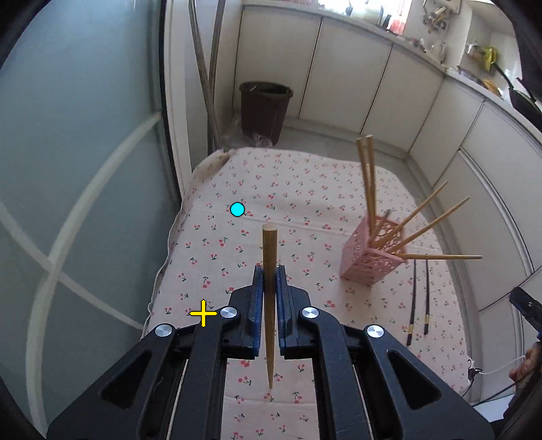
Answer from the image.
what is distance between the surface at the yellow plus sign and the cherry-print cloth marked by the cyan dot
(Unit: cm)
Approx. 21 cm
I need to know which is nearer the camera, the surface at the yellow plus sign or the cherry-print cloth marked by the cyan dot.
The surface at the yellow plus sign
